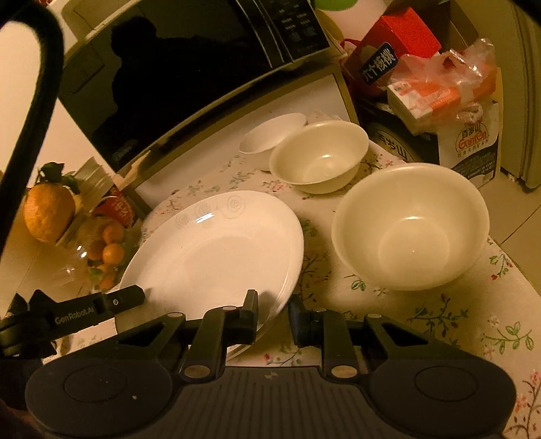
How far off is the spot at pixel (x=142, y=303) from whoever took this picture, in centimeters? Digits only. 18.8
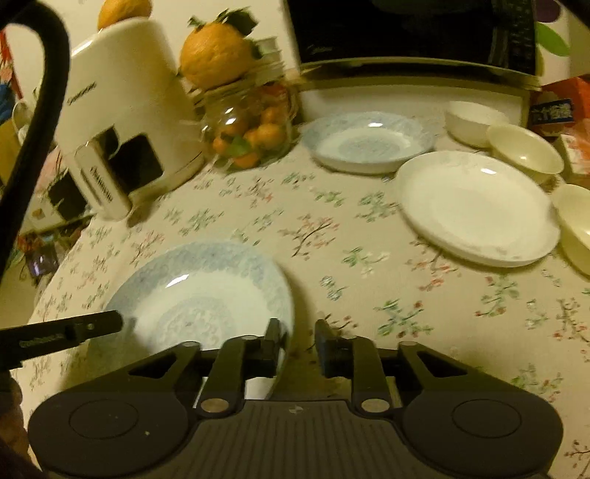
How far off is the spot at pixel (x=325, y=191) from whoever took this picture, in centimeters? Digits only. 29.5
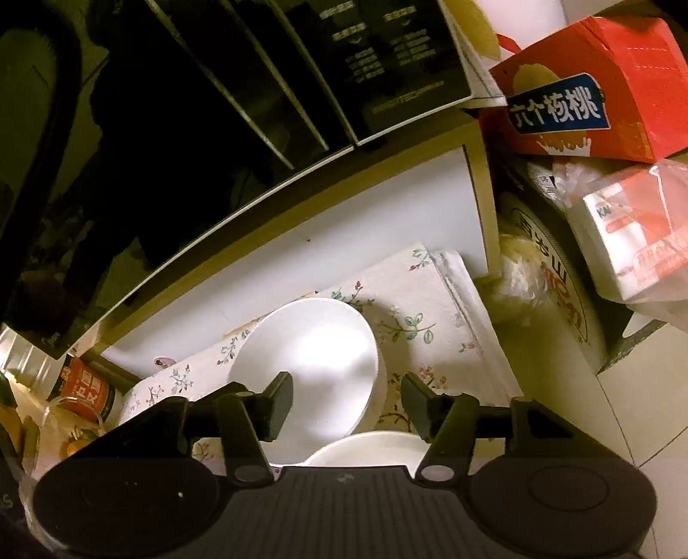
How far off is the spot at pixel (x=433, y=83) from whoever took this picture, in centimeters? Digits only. 13.6
